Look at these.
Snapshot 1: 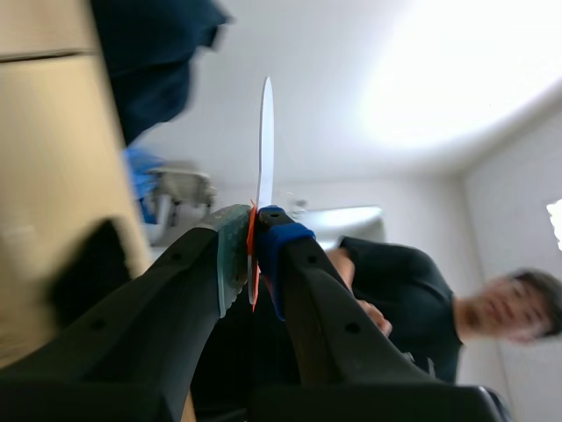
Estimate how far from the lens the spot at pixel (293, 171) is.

2408 mm

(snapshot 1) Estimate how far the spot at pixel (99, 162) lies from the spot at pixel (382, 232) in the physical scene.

2592 mm

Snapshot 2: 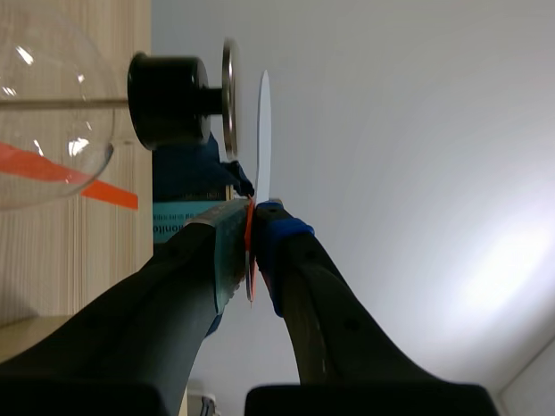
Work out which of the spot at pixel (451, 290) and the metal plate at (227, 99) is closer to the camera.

The metal plate at (227, 99)

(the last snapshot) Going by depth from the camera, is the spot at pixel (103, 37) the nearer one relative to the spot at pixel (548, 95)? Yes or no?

Yes

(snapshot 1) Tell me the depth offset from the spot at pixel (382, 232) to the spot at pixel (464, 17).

-1486 mm

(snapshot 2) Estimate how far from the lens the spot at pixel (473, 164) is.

1135 mm

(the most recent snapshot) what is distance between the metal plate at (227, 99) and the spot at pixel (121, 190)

324 mm

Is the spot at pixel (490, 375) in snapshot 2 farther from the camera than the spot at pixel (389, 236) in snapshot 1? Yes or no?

No

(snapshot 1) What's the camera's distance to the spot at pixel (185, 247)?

91 mm

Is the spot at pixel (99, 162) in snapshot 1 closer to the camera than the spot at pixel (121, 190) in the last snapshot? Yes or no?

Yes

